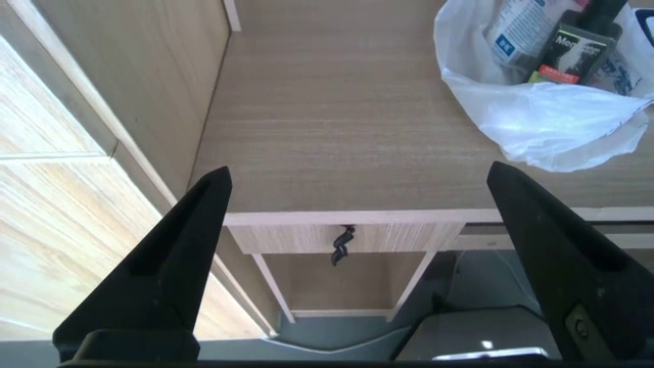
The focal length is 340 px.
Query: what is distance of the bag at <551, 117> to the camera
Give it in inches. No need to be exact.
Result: 12 inches
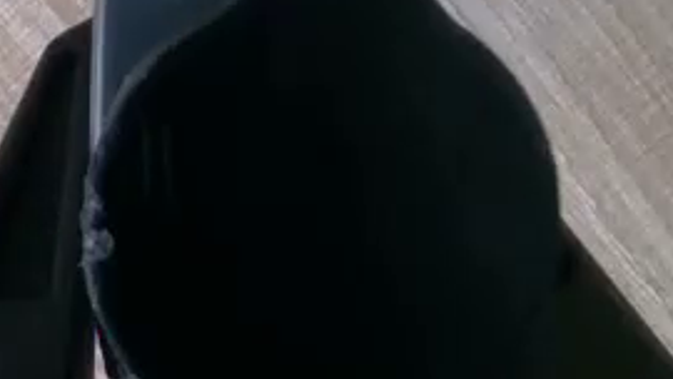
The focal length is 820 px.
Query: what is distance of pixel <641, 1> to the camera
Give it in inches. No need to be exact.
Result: 8 inches
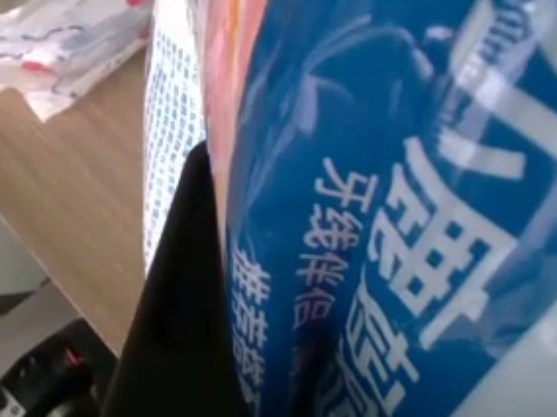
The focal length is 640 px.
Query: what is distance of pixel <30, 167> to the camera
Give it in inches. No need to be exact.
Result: 17 inches
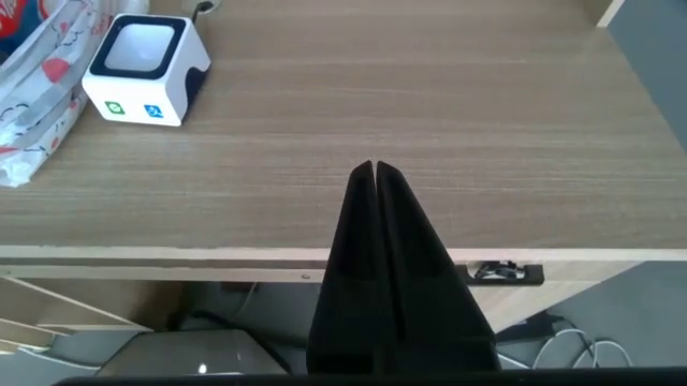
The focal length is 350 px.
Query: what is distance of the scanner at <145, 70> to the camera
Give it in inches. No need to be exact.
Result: 15 inches
